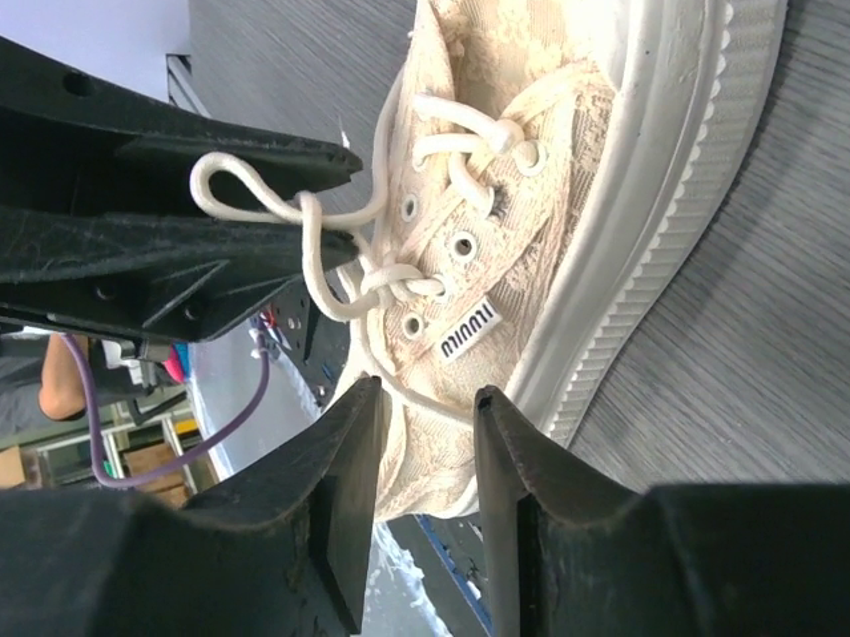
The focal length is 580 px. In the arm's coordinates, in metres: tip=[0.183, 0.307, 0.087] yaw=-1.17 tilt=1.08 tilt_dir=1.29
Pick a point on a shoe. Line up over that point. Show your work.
Shoe: pixel (571, 111)
Going straight down, the gripper lands at: (536, 365)
Error right in the picture ≈ 0.019 m
Error up in the picture ≈ 0.070 m
Picture right, in the arm's axes = (cos(yaw), sin(yaw)) = (cos(-1.17), sin(-1.17)) = (0.390, -0.921)
Picture up, in the arm's axes = (-sin(yaw), cos(yaw)) = (0.921, 0.390)
Move = error right * picture right + error up * picture up = 0.019 * (0.390, -0.921) + 0.070 * (0.921, 0.390) = (0.072, 0.010) m
Target = tip + move = (0.183, 0.307) + (0.072, 0.010) = (0.255, 0.317) m
Distance to move = sqrt(0.072^2 + 0.010^2) = 0.073 m
Lined up to begin with (within 0.02 m)? 0.073 >= 0.02, so no
